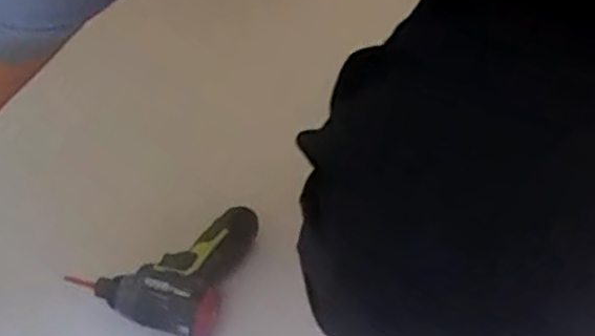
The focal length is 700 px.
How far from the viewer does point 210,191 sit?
2.513 ft

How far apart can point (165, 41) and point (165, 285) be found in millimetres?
249

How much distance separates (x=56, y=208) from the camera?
72.4 centimetres

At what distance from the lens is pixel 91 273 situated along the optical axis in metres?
0.728

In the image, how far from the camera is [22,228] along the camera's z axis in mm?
711

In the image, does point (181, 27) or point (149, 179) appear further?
point (149, 179)

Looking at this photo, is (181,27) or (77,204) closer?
(181,27)

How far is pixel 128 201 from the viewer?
0.744m

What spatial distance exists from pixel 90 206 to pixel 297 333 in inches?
10.07

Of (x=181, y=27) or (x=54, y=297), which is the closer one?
(x=181, y=27)

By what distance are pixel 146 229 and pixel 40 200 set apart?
0.119 m

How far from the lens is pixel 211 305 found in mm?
678

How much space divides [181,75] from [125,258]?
0.255 meters

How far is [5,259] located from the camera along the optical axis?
2.312 feet

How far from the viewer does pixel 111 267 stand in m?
0.742

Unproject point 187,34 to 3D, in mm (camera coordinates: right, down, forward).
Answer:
(-92, -111, 581)

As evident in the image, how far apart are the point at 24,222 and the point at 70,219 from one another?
0.051 metres

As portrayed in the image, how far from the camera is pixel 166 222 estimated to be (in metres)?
0.764

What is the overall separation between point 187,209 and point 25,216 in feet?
0.572

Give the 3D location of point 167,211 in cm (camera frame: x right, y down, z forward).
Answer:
(-14.4, 4.8, 75.8)

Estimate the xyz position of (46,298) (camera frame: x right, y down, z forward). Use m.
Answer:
(-0.269, 0.140, 0.717)
